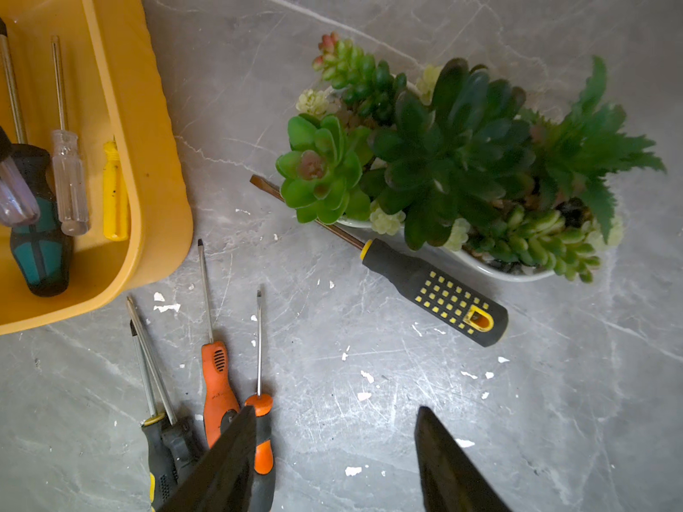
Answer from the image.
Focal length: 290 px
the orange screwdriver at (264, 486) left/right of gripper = Left
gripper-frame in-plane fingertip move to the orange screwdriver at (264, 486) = Left 4.4 centimetres and down 14.0 centimetres
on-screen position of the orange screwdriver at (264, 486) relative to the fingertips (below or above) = Below
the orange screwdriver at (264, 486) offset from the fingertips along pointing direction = 5.2 centimetres
